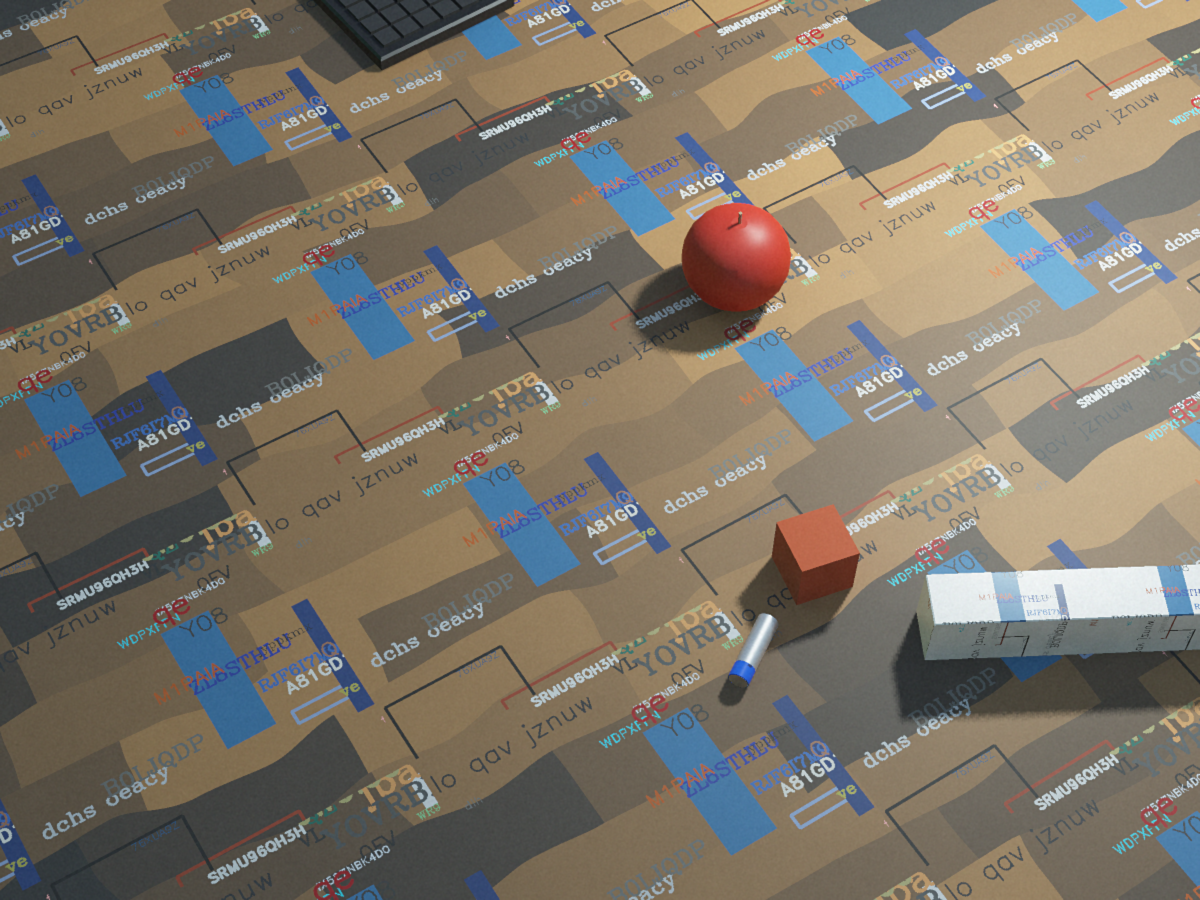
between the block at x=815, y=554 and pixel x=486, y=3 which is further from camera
pixel x=486, y=3
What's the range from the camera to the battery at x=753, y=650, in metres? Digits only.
1.27
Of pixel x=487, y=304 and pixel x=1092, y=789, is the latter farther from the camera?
no
